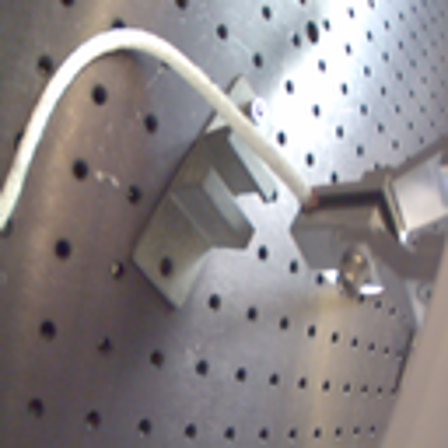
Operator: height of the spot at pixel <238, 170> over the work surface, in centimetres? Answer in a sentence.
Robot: Its height is 2.1 cm.
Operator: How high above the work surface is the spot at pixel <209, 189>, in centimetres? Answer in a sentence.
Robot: Its height is 2.8 cm.
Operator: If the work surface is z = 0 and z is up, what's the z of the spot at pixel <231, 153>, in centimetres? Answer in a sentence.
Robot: It's 2.4 cm up.
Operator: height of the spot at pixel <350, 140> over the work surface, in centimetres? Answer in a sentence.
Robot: It's 0.0 cm up.
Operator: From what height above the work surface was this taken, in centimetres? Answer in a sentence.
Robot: It's 15.0 cm up.
